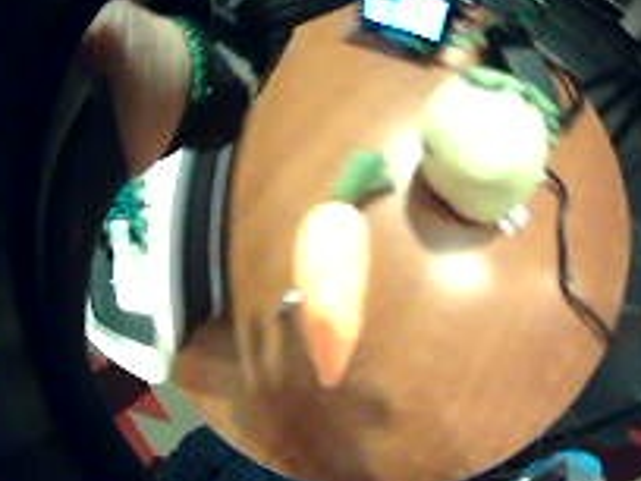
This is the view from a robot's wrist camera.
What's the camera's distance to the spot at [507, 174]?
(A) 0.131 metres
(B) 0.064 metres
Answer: A
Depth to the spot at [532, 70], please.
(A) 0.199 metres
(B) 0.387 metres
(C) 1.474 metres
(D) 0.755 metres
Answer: A
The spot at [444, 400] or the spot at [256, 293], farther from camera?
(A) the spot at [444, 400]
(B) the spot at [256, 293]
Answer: B
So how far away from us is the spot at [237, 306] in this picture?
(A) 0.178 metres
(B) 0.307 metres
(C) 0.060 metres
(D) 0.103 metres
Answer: B
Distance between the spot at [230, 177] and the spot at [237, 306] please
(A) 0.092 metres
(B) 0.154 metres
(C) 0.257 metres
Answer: B
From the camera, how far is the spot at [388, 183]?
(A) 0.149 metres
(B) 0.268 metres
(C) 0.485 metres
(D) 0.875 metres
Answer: B
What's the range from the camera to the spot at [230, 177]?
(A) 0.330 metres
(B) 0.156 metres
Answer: A
